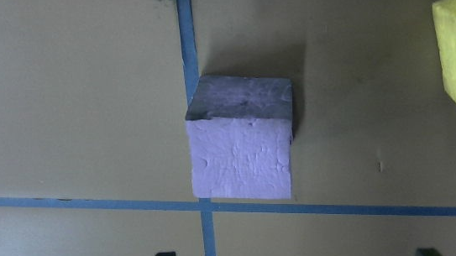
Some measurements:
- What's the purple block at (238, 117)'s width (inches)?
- The purple block at (238, 117) is approximately 2.3 inches in width.
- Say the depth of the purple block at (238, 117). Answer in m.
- The purple block at (238, 117) is at a depth of 0.215 metres.
